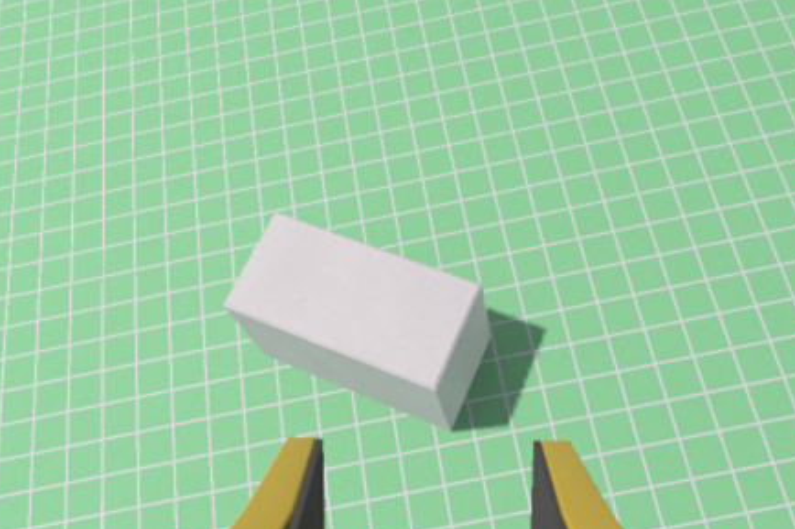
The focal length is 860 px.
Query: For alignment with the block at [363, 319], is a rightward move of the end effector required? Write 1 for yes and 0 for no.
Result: 0
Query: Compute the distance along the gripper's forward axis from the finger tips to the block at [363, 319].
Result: 4.3 inches along the approach axis.
